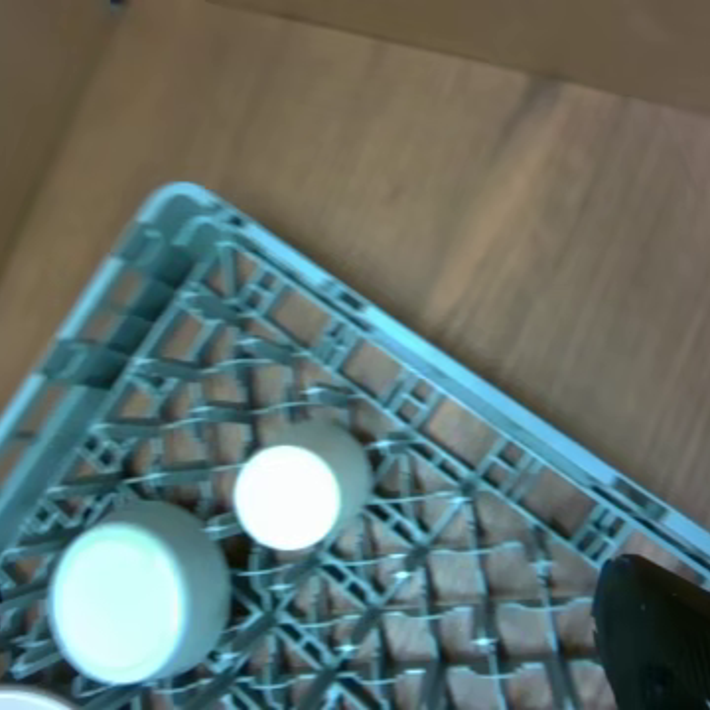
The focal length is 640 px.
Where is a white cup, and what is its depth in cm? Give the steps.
Position in the image: (139, 584)
Endpoints: (55, 638), (221, 555)
Apparent size = sqrt((221 - 55)**2 + (638 - 555)**2) = 186 px
True size ~ 11.6 cm
Depth = focal length * true size / apparent size = 640 * 11.6 / 186 = 39.9 cm
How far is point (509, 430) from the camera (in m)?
0.42
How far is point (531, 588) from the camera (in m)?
0.42
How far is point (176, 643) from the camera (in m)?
0.39
